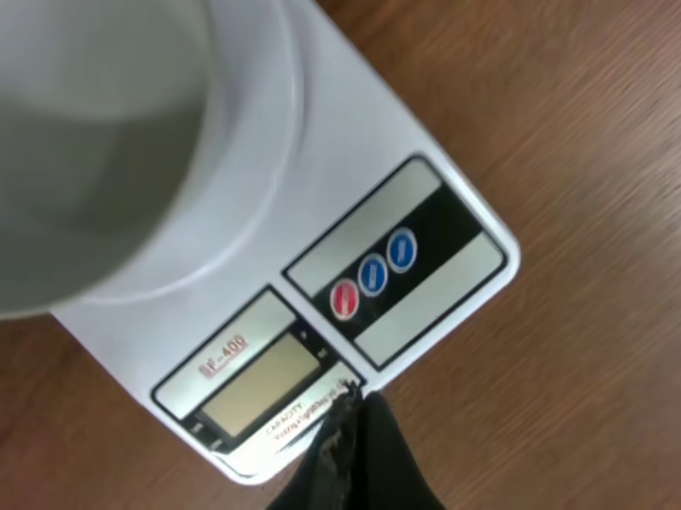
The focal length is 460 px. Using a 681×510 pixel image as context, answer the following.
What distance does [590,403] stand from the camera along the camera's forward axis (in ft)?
0.63

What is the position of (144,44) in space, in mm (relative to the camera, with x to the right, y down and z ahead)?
(-62, -66, 148)

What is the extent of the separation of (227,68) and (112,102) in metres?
0.04

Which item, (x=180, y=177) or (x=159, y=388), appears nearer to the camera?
(x=180, y=177)

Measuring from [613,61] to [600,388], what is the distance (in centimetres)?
13.5

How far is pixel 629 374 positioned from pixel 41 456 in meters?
0.27

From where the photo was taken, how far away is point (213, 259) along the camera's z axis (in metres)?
0.16

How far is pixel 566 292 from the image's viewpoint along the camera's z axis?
186 millimetres

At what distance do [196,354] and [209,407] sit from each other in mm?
23

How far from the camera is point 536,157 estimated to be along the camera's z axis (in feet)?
0.59

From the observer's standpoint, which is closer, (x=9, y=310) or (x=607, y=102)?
(x=9, y=310)

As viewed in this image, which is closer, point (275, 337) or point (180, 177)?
point (180, 177)

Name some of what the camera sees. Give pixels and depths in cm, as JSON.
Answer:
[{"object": "white scale", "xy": [403, 213], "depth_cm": 16.9}, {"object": "white bowl", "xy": [71, 142], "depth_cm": 15.6}]

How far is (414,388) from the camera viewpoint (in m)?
0.20

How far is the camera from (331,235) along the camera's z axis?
0.17 metres

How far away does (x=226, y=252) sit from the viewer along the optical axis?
0.530 feet

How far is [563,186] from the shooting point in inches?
7.12

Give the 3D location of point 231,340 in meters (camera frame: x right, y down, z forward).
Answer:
(-0.042, 0.033, 0.182)
